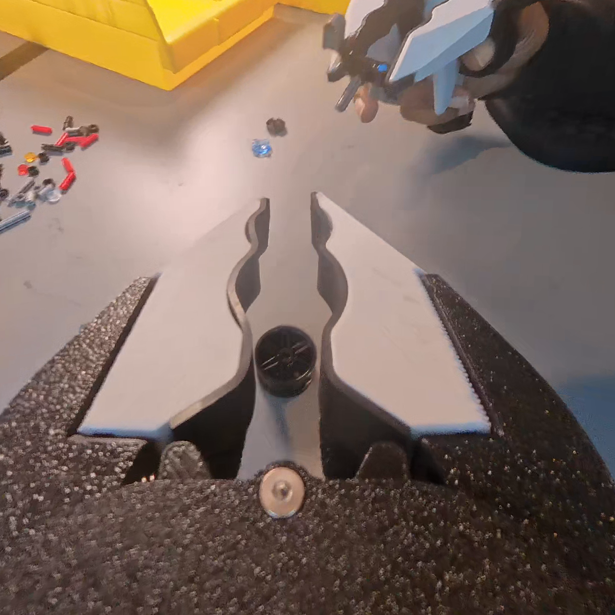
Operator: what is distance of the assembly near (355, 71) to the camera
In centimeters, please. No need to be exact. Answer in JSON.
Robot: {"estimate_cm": 16}
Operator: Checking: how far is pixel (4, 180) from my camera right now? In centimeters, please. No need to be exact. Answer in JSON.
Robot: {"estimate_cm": 27}
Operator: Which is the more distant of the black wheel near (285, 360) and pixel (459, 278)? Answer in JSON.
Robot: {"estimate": "pixel (459, 278)"}
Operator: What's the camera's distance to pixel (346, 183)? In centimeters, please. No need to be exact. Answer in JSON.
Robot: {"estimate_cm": 28}
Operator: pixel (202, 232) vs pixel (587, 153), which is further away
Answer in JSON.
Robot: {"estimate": "pixel (587, 153)"}
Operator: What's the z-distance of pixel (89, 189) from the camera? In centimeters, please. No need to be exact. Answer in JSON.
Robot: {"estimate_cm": 27}
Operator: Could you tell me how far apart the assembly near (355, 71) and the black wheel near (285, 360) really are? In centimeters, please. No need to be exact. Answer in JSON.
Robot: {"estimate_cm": 14}
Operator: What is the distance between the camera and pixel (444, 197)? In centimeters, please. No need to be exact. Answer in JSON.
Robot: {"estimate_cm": 28}
